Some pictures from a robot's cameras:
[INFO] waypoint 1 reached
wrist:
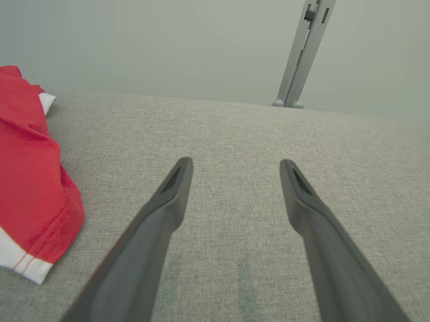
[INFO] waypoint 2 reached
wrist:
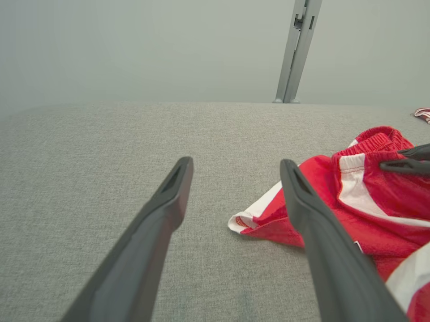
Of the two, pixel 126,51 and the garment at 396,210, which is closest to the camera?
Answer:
the garment at 396,210
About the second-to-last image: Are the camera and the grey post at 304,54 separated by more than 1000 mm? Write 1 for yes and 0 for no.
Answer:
0
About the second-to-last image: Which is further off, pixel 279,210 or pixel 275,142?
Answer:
pixel 275,142
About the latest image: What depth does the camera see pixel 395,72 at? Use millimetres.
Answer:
approx. 675 mm
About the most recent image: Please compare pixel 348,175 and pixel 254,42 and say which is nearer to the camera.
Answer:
pixel 348,175
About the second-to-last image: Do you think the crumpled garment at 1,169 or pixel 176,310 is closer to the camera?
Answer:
pixel 176,310
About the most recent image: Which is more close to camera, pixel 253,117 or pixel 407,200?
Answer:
pixel 407,200
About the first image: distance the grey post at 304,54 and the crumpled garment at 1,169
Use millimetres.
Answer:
approx. 639 mm
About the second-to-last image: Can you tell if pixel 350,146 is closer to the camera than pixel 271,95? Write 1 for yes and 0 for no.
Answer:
1
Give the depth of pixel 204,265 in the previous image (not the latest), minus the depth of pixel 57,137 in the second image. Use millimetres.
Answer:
-164 mm
